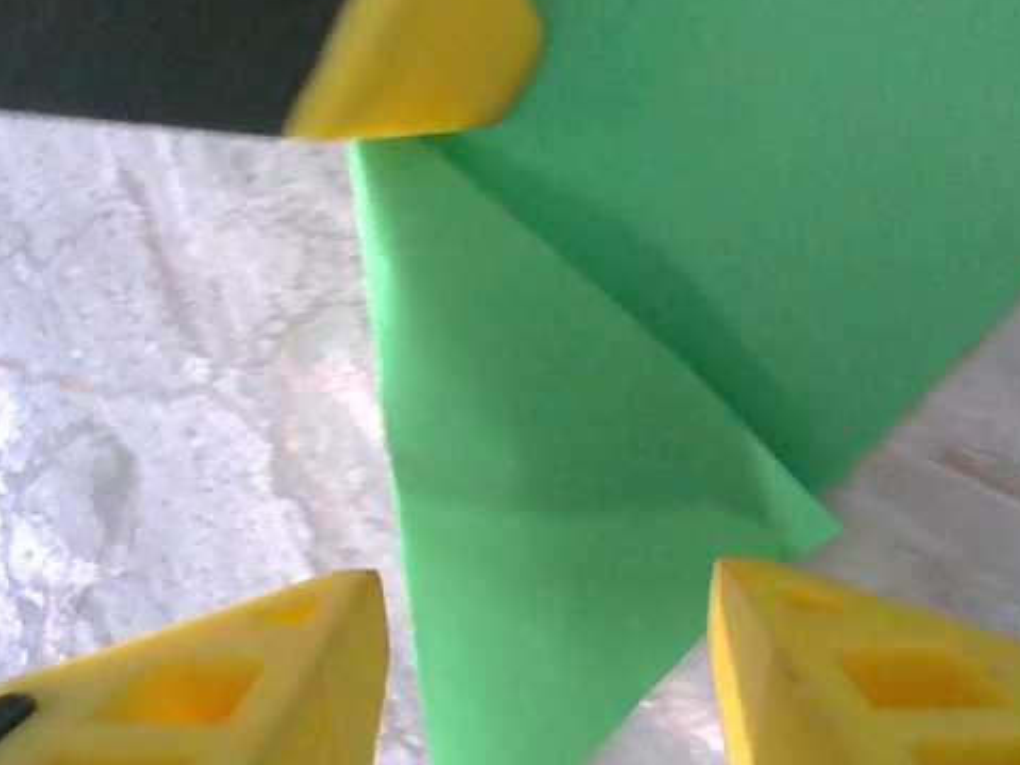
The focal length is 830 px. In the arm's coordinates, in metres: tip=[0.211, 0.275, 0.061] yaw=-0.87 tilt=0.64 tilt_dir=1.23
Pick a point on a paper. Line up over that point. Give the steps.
Paper: pixel (558, 525)
Spot straight below the gripper: (640, 537)
Offset right in the image ≈ -0.014 m
Offset up in the image ≈ 0.001 m
Image right, in the arm's axes = (cos(yaw), sin(yaw)) = (cos(-0.87), sin(-0.87)) = (0.645, -0.764)
Image up, in the arm's axes = (-sin(yaw), cos(yaw)) = (0.764, 0.645)
Move = offset right × image right + offset up × image up = -0.014 × (0.645, -0.764) + 0.001 × (0.764, 0.645) = (-0.008, 0.011) m
Goal = tip + move = (0.211, 0.275) + (-0.008, 0.011) = (0.203, 0.286) m
Length of the move = √((-0.008)² + 0.011²) = 0.014 m
Lined up to begin with (within 0.02 m)? 0.014 < 0.02, so yes
